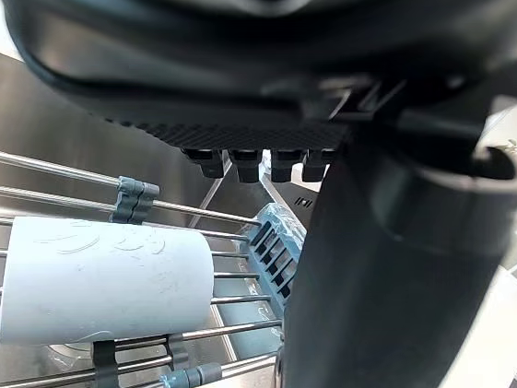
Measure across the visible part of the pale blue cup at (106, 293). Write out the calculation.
Actual span ≈ 7.7 cm
Edge pixels: (105, 340), (108, 223)
Span in the image = sqrt((108 - 105)^2 + (340 - 223)^2) = 117 px
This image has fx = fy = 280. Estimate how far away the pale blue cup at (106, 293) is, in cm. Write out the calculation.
Distance from the camera = focal length * actual span / span in the image = 280 * 7.7 / 117 = 18.4 cm
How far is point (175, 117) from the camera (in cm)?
6.0
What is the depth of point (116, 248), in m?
0.186
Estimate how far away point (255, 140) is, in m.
0.074
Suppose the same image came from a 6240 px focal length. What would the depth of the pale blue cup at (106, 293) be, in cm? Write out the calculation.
Distance from the camera = focal length * actual span / span in the image = 6240 * 7.7 / 117 = 410.7 cm
